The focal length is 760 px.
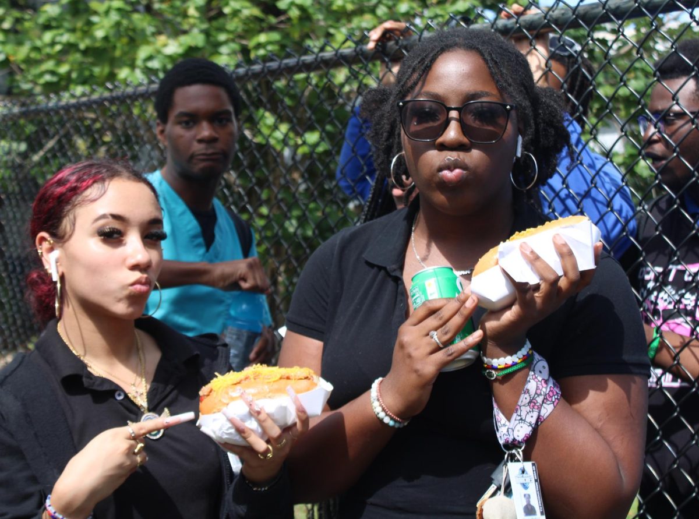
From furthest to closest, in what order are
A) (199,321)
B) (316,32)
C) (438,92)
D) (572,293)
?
(316,32)
(199,321)
(438,92)
(572,293)

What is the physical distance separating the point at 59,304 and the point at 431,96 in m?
1.22

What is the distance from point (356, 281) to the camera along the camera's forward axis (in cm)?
212

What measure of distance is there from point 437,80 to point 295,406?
3.03ft

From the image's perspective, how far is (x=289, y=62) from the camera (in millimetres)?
4023

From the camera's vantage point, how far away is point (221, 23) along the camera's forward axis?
20.4 feet

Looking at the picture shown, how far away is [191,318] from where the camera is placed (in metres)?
3.50

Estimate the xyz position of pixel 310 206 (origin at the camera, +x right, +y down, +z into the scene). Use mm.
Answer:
(-302, -413, 5949)

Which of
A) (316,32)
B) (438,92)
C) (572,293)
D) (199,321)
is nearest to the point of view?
(572,293)

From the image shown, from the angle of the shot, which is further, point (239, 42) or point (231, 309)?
point (239, 42)

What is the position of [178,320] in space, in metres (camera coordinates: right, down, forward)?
(-0.77, 0.27, 3.45)

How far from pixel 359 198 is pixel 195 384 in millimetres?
1741

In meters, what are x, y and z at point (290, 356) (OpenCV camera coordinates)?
(-0.17, 0.27, 2.15)

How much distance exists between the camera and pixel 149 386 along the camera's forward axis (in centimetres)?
217

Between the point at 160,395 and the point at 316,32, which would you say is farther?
the point at 316,32

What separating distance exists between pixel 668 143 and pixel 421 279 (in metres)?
1.32

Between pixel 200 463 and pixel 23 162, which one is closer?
pixel 200 463

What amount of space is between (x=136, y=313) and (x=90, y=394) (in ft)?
0.85

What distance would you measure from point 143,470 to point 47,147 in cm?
474

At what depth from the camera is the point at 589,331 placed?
1839mm

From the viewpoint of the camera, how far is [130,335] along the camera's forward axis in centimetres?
228

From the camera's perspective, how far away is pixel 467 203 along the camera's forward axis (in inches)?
77.5

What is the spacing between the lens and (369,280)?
2.10 m
